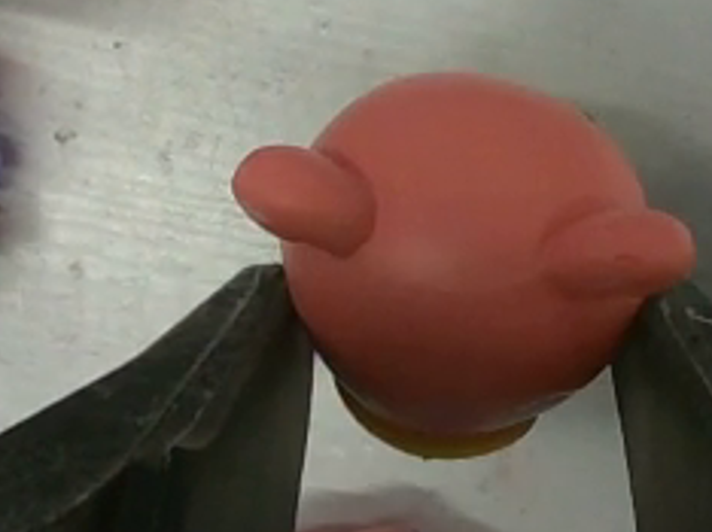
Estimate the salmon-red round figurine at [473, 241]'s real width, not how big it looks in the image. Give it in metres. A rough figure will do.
0.04m
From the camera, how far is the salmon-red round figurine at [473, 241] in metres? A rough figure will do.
0.12m
